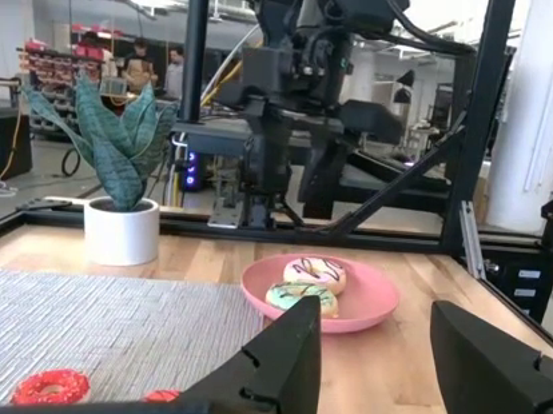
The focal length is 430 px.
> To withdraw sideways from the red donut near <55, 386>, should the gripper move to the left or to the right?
right
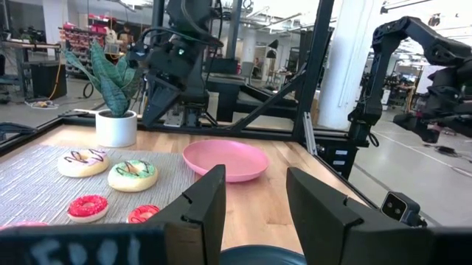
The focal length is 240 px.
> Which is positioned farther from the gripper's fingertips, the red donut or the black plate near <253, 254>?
the red donut
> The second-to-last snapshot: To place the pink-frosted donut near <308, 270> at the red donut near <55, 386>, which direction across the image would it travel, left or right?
left
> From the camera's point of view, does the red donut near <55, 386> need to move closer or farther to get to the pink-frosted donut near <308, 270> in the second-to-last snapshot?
farther
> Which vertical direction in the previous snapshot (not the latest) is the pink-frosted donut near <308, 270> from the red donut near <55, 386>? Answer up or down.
up
